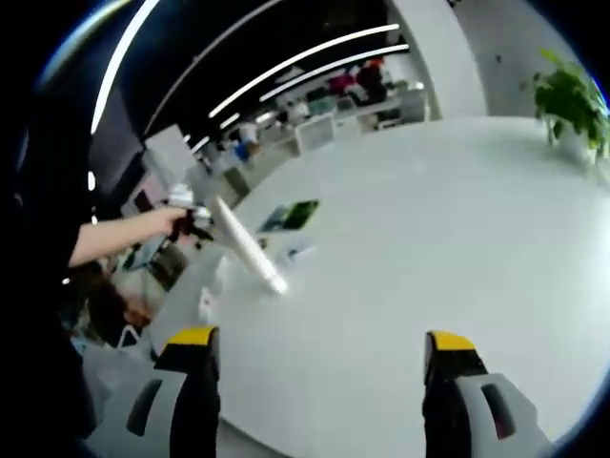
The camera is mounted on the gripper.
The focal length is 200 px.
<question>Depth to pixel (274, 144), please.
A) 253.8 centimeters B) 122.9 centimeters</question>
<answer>A)</answer>
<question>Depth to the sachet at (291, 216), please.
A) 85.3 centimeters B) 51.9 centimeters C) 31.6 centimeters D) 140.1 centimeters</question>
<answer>B)</answer>
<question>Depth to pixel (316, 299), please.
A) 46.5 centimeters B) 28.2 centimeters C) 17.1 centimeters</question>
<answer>B)</answer>
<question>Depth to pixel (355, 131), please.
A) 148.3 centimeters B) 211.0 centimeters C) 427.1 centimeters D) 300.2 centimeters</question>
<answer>B)</answer>
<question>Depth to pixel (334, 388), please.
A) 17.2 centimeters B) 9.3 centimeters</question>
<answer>A)</answer>
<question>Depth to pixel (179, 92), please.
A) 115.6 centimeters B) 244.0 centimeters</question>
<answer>B)</answer>
